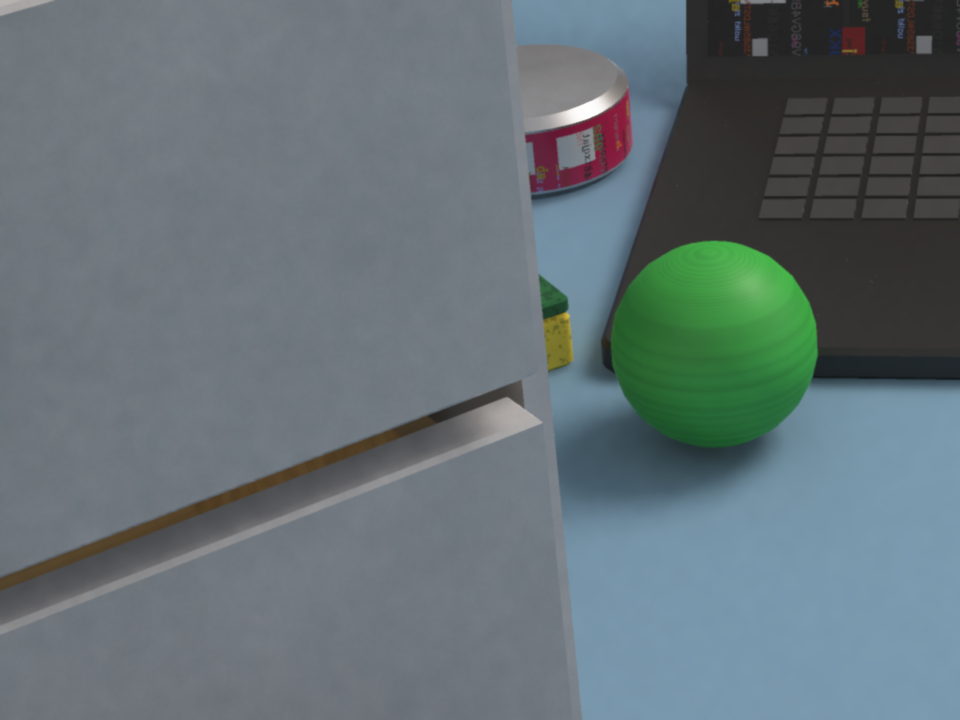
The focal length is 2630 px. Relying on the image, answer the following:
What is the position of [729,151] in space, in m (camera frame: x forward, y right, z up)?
(1.034, 0.098, 0.082)

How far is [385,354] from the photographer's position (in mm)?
453

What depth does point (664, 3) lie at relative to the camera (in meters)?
1.21

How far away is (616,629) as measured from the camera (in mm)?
774

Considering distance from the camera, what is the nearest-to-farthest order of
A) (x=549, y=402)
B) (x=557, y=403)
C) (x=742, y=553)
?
(x=549, y=402), (x=742, y=553), (x=557, y=403)

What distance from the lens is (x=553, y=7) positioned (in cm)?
122.3

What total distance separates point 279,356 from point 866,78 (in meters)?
0.68

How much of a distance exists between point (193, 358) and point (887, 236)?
559 millimetres

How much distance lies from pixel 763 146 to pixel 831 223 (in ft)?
0.25

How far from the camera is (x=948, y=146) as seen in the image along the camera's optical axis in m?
1.01

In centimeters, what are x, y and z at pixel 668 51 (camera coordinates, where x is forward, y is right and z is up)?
(116.2, 8.3, 13.6)

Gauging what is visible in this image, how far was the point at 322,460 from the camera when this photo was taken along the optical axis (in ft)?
1.81

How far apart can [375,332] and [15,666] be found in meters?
0.08

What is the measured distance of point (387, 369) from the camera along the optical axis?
454mm

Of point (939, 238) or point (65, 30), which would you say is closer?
point (65, 30)

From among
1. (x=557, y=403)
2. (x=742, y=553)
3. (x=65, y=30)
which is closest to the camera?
(x=65, y=30)

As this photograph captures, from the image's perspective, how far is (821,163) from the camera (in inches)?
39.89

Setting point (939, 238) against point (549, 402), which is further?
point (939, 238)

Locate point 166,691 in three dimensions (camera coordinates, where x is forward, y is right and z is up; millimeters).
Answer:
(455, -54, -57)

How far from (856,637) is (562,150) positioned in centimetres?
32.4

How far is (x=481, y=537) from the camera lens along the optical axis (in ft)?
1.57

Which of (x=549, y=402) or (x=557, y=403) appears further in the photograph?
(x=557, y=403)

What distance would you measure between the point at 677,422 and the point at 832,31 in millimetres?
308
